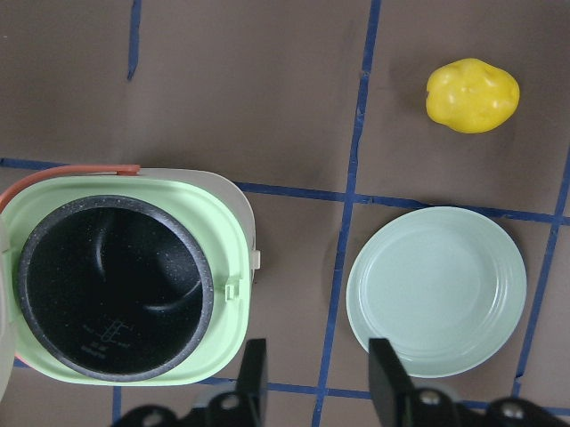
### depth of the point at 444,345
19.0 in

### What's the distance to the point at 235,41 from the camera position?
16.9 in

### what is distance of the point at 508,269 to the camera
18.1 in

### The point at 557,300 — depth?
19.1 in

